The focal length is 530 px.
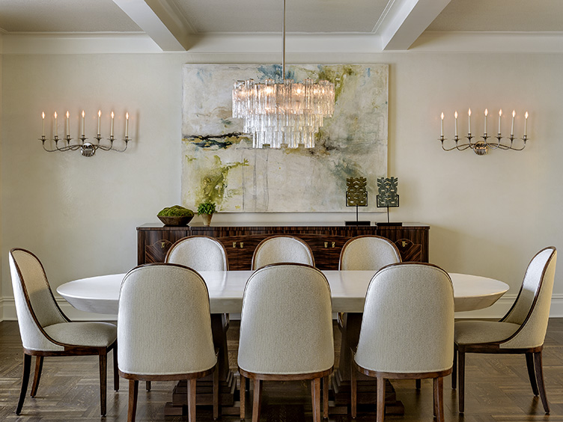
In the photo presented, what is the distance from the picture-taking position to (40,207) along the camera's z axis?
5039 mm

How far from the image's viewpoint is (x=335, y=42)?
198 inches

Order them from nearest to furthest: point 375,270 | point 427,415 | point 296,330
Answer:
point 296,330 < point 427,415 < point 375,270

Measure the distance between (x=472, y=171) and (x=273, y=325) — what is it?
3.35 metres

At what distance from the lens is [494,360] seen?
150 inches

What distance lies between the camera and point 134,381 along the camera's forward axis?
254cm

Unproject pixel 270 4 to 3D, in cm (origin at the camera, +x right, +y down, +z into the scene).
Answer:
(-9, -164, 420)

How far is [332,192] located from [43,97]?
289cm

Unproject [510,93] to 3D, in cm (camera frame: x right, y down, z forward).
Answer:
(220, -113, 505)

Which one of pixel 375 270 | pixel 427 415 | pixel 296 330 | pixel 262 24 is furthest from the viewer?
pixel 262 24

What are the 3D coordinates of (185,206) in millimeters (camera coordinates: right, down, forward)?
(-913, -46, 5012)

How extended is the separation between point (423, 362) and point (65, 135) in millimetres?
3958

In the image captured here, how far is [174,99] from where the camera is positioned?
5.04 m

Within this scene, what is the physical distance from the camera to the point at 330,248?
183 inches

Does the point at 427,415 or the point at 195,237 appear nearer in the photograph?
the point at 427,415

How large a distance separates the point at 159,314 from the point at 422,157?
11.2 feet

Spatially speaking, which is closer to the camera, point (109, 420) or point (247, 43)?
point (109, 420)

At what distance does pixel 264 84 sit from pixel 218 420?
6.53 feet

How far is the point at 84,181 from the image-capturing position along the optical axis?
198 inches

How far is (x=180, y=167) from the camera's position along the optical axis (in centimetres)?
503

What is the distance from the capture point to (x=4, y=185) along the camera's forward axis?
198 inches

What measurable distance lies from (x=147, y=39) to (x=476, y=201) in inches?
138

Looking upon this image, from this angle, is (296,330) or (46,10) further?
(46,10)
